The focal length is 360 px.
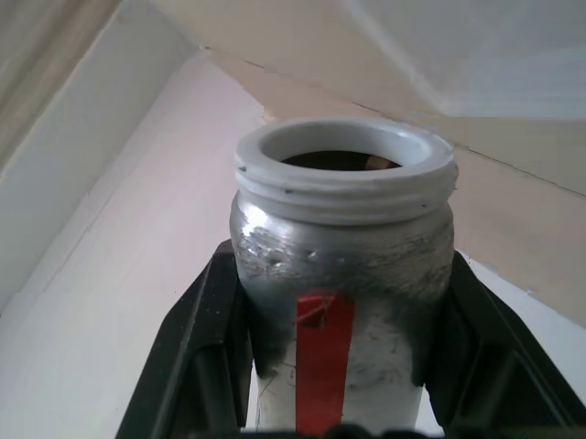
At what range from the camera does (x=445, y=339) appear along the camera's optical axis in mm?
69

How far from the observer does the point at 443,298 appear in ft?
0.23

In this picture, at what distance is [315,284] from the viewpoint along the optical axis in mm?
59

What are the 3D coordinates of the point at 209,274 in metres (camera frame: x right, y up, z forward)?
(-0.017, -0.011, 0.071)

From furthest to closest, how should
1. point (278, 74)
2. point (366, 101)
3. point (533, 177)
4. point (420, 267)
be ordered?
point (278, 74), point (366, 101), point (533, 177), point (420, 267)

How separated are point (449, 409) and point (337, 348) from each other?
0.03 m

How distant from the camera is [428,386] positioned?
7.6 cm

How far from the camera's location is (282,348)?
0.07 m

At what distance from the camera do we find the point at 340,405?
71mm

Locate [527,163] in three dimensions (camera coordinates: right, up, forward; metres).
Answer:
(0.132, 0.033, 0.203)

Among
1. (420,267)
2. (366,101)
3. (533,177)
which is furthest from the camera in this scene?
(366,101)

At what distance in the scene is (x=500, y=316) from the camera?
0.06m

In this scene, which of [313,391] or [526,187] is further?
[526,187]

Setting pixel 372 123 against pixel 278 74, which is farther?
pixel 278 74

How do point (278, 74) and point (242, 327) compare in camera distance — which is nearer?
point (242, 327)

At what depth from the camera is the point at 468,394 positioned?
0.06 meters

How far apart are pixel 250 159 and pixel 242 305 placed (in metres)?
0.03

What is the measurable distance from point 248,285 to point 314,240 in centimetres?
1.8

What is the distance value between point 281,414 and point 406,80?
0.20 meters

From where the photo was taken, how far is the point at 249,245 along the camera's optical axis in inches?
2.49

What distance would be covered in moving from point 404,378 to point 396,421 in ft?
0.04

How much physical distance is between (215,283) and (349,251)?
0.090 feet

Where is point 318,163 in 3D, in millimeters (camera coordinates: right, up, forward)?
(5, 12, 75)
